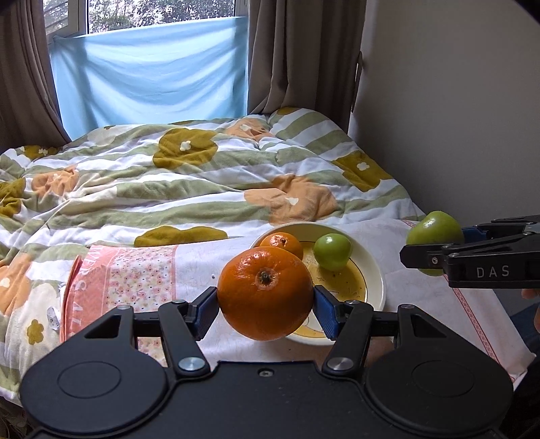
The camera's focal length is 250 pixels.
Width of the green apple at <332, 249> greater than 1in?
Yep.
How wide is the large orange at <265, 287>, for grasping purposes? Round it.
The large orange at <265, 287>: about 5cm.
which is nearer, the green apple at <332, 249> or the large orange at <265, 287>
The large orange, I think.
